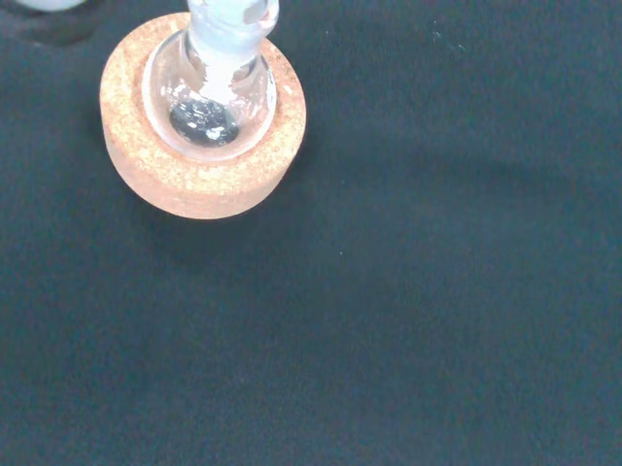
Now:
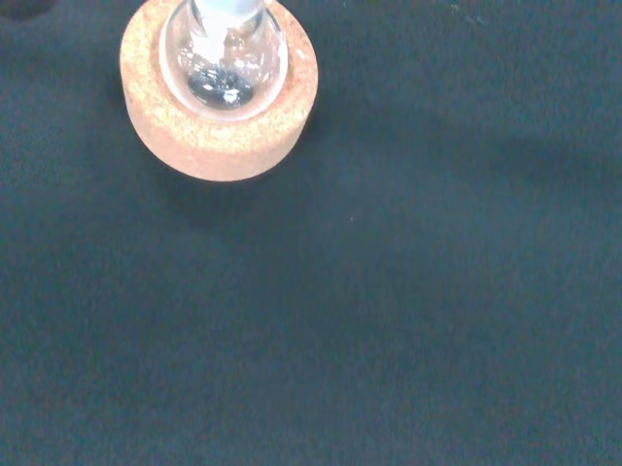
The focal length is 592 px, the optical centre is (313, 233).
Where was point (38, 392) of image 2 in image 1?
[21, 452]
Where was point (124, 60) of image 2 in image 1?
[105, 100]
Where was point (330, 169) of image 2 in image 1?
[318, 203]
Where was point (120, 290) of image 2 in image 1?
[104, 339]
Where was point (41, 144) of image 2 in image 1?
[15, 185]
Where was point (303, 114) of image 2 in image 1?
[292, 151]
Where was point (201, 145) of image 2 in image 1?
[189, 187]
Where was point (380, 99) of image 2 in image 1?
[365, 129]
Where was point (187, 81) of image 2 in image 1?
[171, 119]
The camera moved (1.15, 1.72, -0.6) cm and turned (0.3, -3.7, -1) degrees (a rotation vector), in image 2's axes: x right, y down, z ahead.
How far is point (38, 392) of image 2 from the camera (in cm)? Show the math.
Same point in image 1: (21, 452)
Lens distortion: small
Without the rotation = (21, 452) rotated by (-0.3, 3.7, 1) degrees = (63, 444)
Parallax in y = 444 - 392 = 52 px
Pixels from centre = 444 - 233 = 211 px
Depth = (focal length * move down - pixels from centre * move ahead) / parallax = (592 * 1.72 - 211 * (-0.6)) / 52 = (1018.24 - (-126.6)) / 52 = 1144.84 / 52 = 22.0 cm
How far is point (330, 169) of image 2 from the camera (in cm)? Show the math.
Same point in image 1: (318, 203)
Lens distortion: small
Without the rotation = (318, 203) rotated by (-0.3, 3.7, 1) degrees = (357, 206)
Parallax in y = 206 - 169 = 37 px
Pixels from centre = 206 - 233 = -27 px
Depth = (focal length * move down - pixels from centre * move ahead) / parallax = (592 * 1.72 - (-27) * (-0.6)) / 37 = (1018.24 - 16.2) / 37 = 1002.04 / 37 = 27.1 cm
